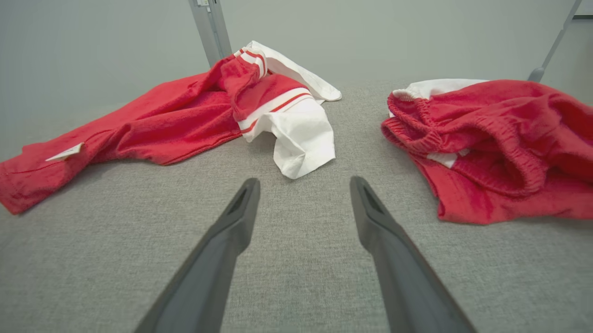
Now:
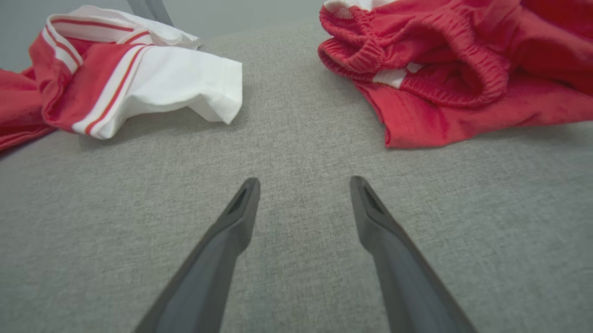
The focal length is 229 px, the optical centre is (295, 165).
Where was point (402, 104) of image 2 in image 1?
[454, 184]
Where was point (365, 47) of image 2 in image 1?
[428, 136]
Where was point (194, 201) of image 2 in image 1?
[280, 241]
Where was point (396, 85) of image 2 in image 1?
[449, 165]
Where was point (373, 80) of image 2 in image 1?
[427, 157]
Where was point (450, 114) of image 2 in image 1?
[494, 198]
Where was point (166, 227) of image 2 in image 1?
[258, 259]
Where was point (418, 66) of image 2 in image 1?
[466, 151]
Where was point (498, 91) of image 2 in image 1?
[537, 187]
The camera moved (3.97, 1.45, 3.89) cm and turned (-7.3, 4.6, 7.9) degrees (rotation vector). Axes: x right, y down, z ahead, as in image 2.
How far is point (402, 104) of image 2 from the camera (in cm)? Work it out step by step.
Same point in image 1: (454, 184)
Lens distortion: small
Corrected for the turn = (454, 184) rotated by (7.3, -4.6, -7.9) degrees = (428, 135)
Disparity in y = 135 - 104 = 31 px
Pixels from centre = 135 - 165 = -30 px
Depth = (focal length * move down - pixels from centre * move ahead) / disparity = (229 * 1.45 - (-30) * 3.89) / 31 = (332.05 - (-116.7)) / 31 = 448.75 / 31 = 14.5 cm
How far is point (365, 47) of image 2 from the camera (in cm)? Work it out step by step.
Same point in image 1: (428, 136)
Lens distortion: small
Corrected for the turn = (428, 136) rotated by (7.3, -4.6, -7.9) degrees = (401, 91)
Disparity in y = 91 - 47 = 44 px
Pixels from centre = 91 - 165 = -74 px
Depth = (focal length * move down - pixels from centre * move ahead) / disparity = (229 * 1.45 - (-74) * 3.89) / 44 = (332.05 - (-287.86)) / 44 = 619.91 / 44 = 14.1 cm
